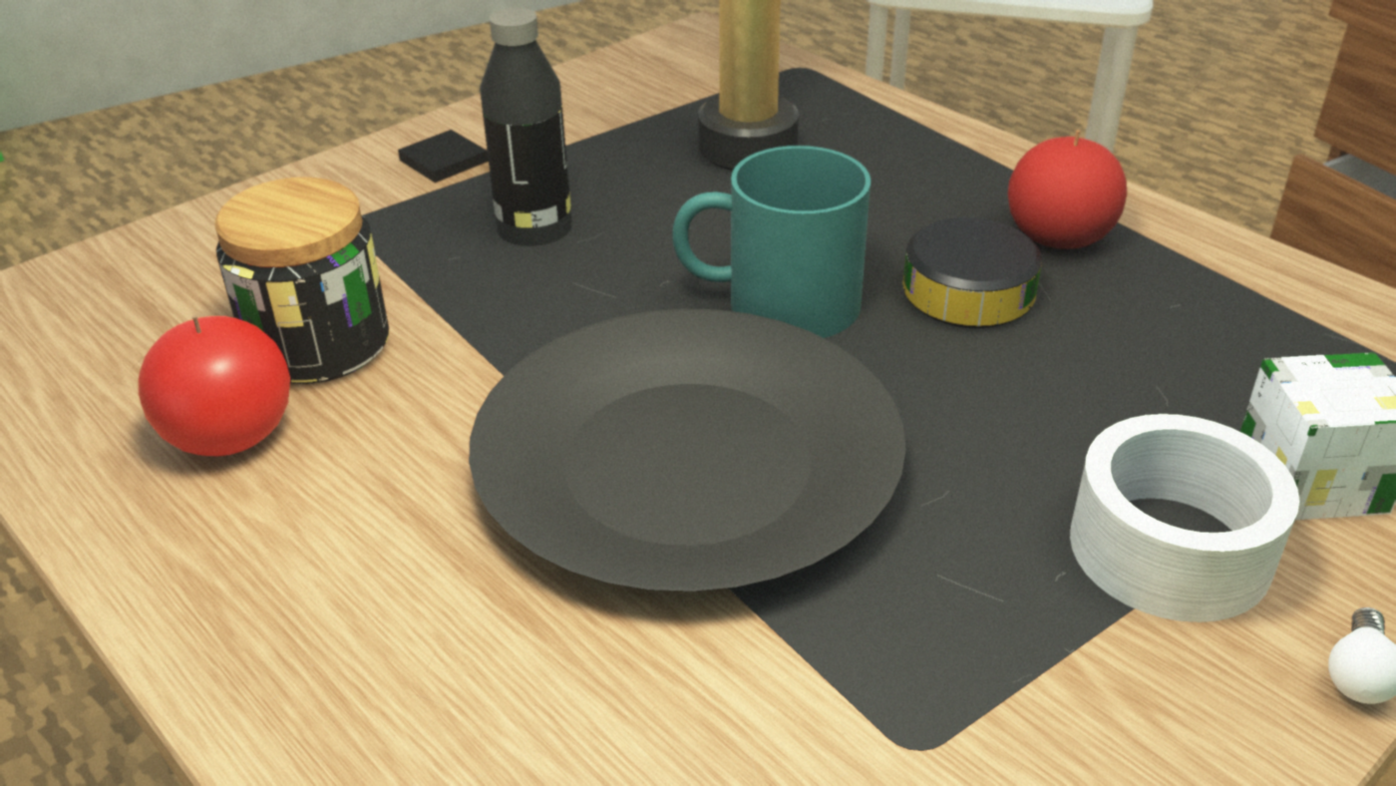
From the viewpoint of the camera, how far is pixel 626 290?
860 mm

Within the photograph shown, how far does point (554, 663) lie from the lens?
61.3 cm

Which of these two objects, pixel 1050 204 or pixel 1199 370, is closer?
pixel 1199 370

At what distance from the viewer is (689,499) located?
27.35 inches

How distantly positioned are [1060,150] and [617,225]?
305mm

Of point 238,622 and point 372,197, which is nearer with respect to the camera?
point 238,622

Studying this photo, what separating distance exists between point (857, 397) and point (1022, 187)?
225 mm

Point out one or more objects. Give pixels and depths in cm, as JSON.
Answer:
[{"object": "jar", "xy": [304, 274], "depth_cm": 73.5}, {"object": "box", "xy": [1329, 430], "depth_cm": 64.4}]

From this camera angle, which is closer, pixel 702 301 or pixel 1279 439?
pixel 1279 439

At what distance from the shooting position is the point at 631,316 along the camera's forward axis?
2.609 ft

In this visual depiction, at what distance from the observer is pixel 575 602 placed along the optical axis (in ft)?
2.110

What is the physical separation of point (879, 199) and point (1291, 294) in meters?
0.283

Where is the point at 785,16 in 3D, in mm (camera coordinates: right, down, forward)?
(208, -900, 3126)

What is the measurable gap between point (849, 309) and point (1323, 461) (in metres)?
0.284

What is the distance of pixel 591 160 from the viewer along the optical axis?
1003 millimetres

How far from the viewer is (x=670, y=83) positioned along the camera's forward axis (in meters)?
1.110

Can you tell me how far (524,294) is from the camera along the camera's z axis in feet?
2.814

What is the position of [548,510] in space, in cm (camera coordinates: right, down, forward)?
(-7.7, 6.1, 68.0)
